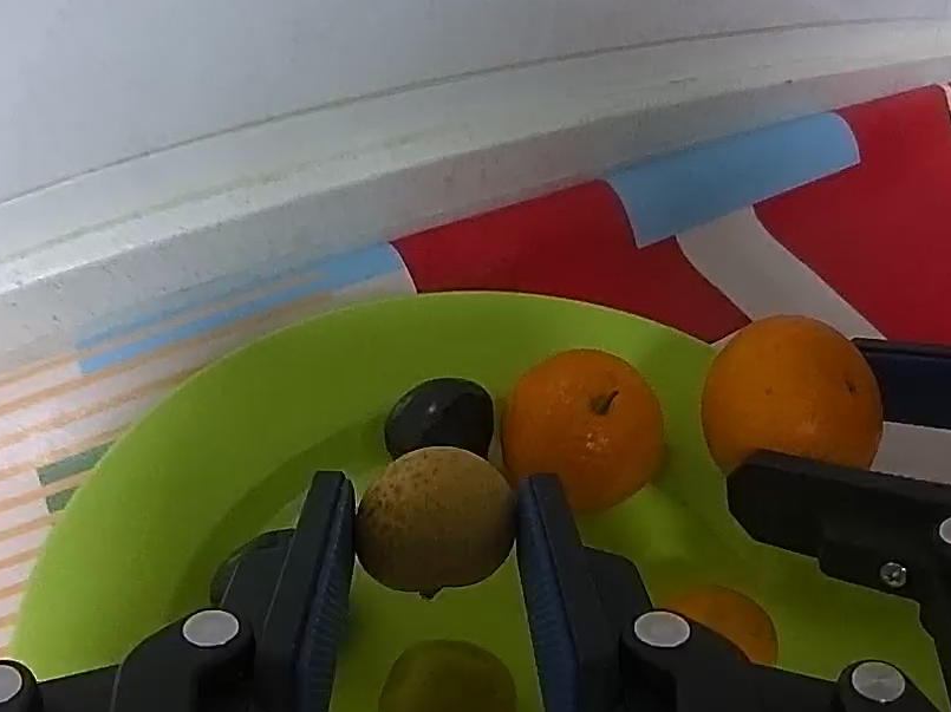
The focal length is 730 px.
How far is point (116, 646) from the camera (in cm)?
13.7
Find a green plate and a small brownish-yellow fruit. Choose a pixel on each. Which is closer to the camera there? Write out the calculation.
Green plate: pixel (209, 432), depth ≈ 17.7 cm
Small brownish-yellow fruit: pixel (440, 511), depth ≈ 11.0 cm
Comparison: 11.0 < 17.7
Closer to the camera: small brownish-yellow fruit
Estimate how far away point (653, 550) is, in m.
0.170
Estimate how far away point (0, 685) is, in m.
0.062
